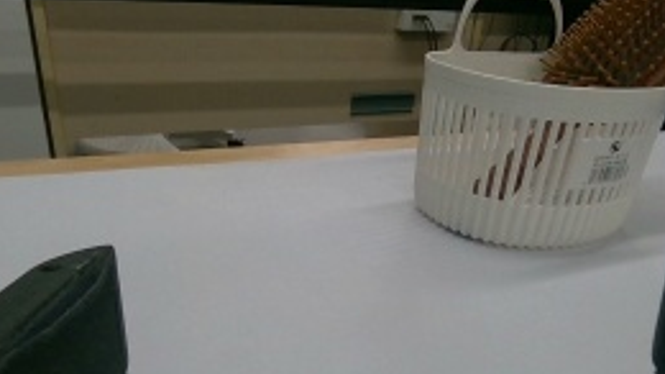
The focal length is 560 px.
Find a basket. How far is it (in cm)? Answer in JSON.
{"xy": [535, 147], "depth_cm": 30.6}
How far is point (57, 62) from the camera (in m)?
1.269
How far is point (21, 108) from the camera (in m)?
1.261
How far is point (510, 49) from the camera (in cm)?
176.1
